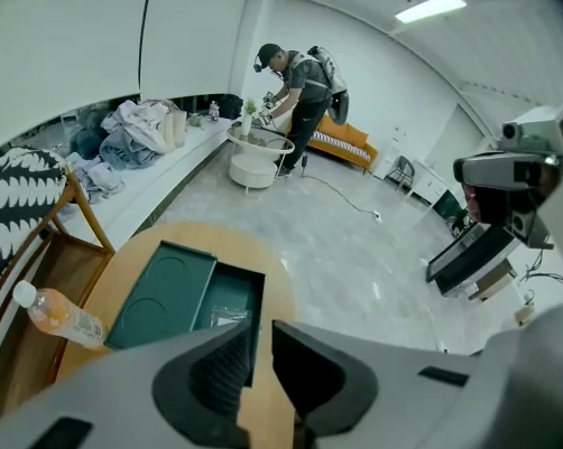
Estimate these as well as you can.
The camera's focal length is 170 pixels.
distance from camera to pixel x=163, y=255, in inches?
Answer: Estimated at 12.3 in.
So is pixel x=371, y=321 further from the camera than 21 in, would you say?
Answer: Yes.
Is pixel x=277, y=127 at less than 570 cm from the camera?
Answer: Yes.
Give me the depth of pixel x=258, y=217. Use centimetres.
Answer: 130.7 cm from the camera.
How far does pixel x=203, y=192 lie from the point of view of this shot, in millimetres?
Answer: Depth: 1323 mm.
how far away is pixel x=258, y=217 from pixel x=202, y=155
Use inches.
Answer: About 33.7 in apart.
